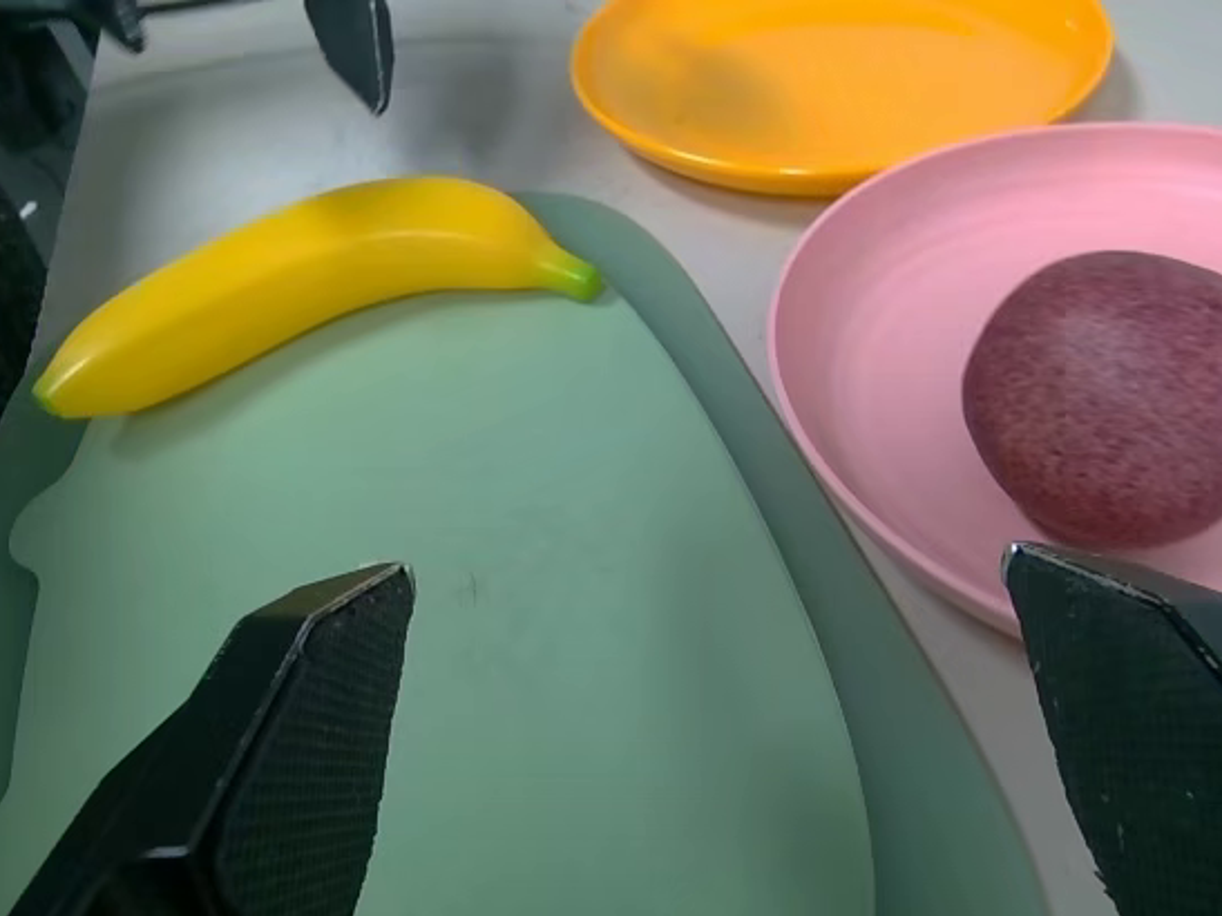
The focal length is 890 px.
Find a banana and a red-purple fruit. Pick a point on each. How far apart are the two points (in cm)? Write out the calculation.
Banana: pixel (365, 244), depth ≈ 25.8 cm
Red-purple fruit: pixel (1131, 380), depth ≈ 16.6 cm
Difference in the image plane ≈ 18.1 cm
Depth difference = 25.8 - 16.6 = 9.2 cm
Distance = sqrt(difference in the image plane^2 + depth difference^2) = sqrt(18.1^2 + 9.2^2) = 20.3 cm
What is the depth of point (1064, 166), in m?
0.267
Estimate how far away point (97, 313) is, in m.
0.244
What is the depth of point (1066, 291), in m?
0.173
